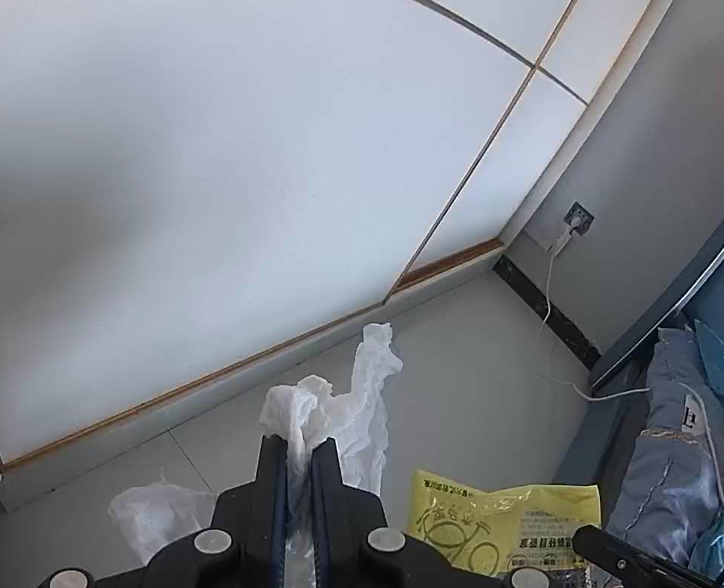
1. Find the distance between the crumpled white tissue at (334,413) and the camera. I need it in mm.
118 mm
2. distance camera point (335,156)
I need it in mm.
480 mm
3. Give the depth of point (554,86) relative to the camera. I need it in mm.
873 mm
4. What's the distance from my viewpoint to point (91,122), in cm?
24.5 cm
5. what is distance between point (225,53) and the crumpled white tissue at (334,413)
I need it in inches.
10.9 in
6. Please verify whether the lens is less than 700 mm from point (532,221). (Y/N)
N
